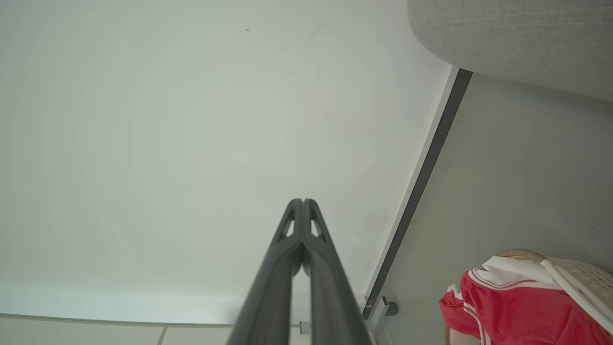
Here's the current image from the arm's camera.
The additional distance from the camera to the spot at pixel (x=89, y=88), beyond the clothing seen at (x=517, y=311), is 21.1cm.
When the sofa seen at (x=517, y=43) and the spot at pixel (x=549, y=282) are compared by distance to the camera, the closer is the sofa seen at (x=517, y=43).
Seen from the camera, the spot at pixel (x=219, y=35) lies at a depth of 53.3cm.
Of the spot at pixel (x=92, y=240) and the spot at pixel (x=355, y=36), the one in front from the camera's view is the spot at pixel (x=355, y=36).
The distance from the camera to the spot at pixel (x=79, y=17) is 48.6cm.
From the lens, the spot at pixel (x=402, y=42) is about 56.6cm away.
